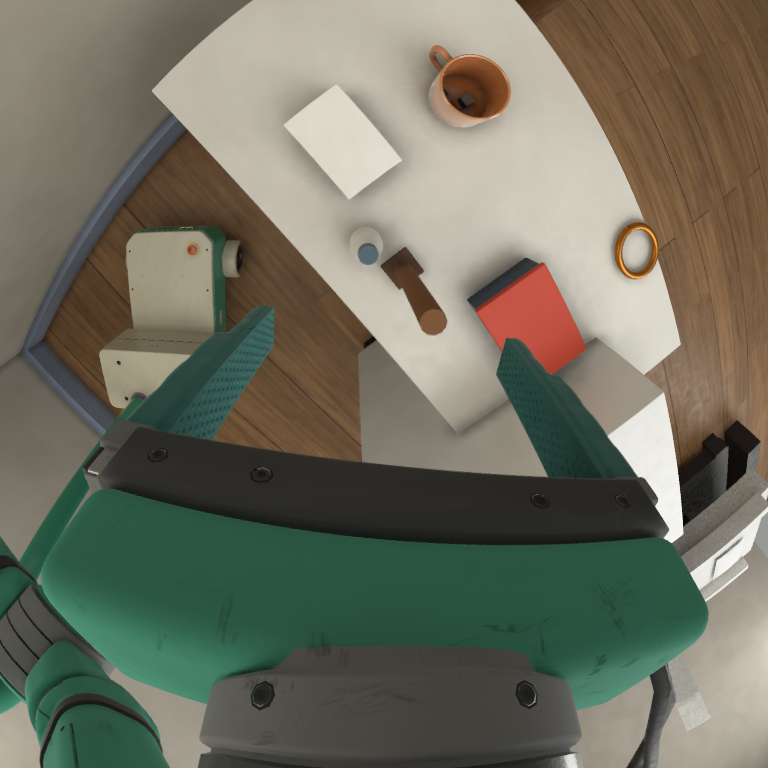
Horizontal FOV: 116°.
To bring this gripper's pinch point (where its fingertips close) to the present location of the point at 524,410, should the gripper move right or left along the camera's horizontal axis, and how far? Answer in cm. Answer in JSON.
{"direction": "right", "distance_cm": 6.2}

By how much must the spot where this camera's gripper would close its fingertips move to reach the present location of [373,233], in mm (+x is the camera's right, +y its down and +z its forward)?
(-18, -186, 295)

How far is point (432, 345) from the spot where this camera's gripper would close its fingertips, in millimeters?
466

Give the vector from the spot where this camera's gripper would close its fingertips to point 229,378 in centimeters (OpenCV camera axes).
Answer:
(-6.4, 2.2, -6.4)

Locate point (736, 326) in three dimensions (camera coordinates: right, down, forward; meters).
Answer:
(2.258, -0.368, 1.668)

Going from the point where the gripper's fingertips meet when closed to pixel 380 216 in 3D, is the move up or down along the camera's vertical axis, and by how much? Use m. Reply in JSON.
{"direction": "up", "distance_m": 0.235}

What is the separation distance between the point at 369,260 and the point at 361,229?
0.331 ft

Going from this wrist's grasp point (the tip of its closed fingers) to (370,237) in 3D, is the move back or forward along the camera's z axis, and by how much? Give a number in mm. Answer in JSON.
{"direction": "forward", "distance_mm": 281}

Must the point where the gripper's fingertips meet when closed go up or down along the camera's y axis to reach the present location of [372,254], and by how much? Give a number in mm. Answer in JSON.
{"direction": "up", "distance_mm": 137}

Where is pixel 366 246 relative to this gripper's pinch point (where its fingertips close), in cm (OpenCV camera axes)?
(-2.5, -14.6, 24.1)

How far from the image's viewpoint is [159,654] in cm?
4.0

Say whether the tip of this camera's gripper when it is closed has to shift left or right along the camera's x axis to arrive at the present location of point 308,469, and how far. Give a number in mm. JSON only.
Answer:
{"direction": "left", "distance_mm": 18}

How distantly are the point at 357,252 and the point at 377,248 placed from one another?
0.089ft

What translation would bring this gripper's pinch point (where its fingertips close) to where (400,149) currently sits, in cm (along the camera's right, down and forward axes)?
(2.2, -33.0, 29.1)

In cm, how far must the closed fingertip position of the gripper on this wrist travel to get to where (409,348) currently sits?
46.0

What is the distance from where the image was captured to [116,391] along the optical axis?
1.135 m

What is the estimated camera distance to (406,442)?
85.8 centimetres

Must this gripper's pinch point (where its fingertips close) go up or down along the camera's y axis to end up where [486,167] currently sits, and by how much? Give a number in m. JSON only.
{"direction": "up", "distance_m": 0.317}

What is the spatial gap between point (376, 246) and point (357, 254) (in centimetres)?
2.8

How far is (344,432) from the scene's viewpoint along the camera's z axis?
179.6 centimetres
